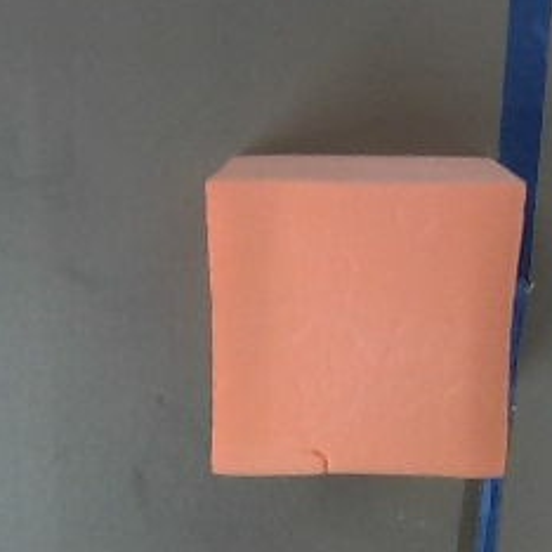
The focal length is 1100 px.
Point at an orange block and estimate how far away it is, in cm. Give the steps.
Location: (359, 270)
Endpoints: (213, 313), (510, 318)
Span in pixels = √((510 − 213)² + (318 − 313)²) = 297 px
Real span ≈ 5.8 cm
Depth = focal length × real span ÷ span in pixels = 1100 × 5.8 ÷ 297 = 21.5 cm
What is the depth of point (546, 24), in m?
0.257
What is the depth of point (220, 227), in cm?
21.2
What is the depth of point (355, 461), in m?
0.224
